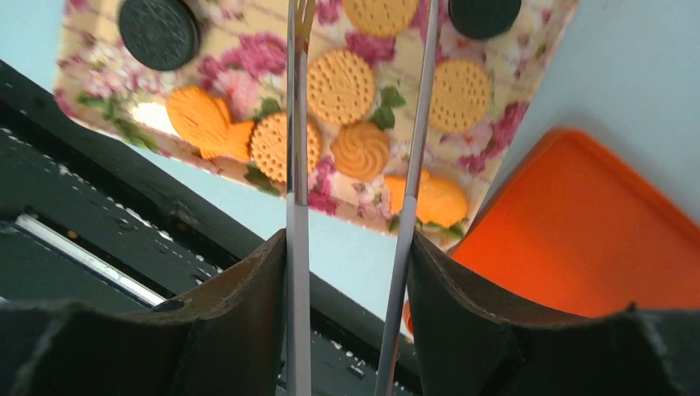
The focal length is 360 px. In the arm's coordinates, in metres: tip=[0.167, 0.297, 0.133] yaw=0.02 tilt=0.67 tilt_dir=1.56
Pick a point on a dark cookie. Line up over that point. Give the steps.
Dark cookie: at (158, 26)
Going straight down, the gripper lands at: (346, 185)
Offset right in the image ~ -0.114 m
Offset up in the image ~ 0.103 m
Image right, in the arm's axes = (cos(yaw), sin(yaw)) = (cos(0.02), sin(0.02)) = (1.000, 0.020)
Image up, in the arm's axes = (-sin(yaw), cos(yaw)) = (-0.020, 1.000)
Move = offset right * image right + offset up * image up = -0.114 * (1.000, 0.020) + 0.103 * (-0.020, 1.000) = (-0.116, 0.101) m
New position = tip + move = (0.167, 0.297) + (-0.116, 0.101) = (0.051, 0.398) m
Distance to move = sqrt((-0.116)**2 + 0.101**2) = 0.154 m
Lined up already (within 0.02 m)? 0.154 >= 0.02, so no
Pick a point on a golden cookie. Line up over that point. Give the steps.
Golden cookie: at (341, 86)
Going straight down, the gripper lands at: (346, 185)
Offset right in the image ~ -0.004 m
Offset up in the image ~ 0.069 m
Image right, in the arm's axes = (cos(yaw), sin(yaw)) = (cos(0.02), sin(0.02)) = (1.000, 0.020)
Image up, in the arm's axes = (-sin(yaw), cos(yaw)) = (-0.020, 1.000)
Move = offset right * image right + offset up * image up = -0.004 * (1.000, 0.020) + 0.069 * (-0.020, 1.000) = (-0.005, 0.069) m
New position = tip + move = (0.167, 0.297) + (-0.005, 0.069) = (0.162, 0.366) m
Distance to move = sqrt((-0.005)**2 + 0.069**2) = 0.069 m
Lined up already (within 0.02 m)? 0.069 >= 0.02, so no
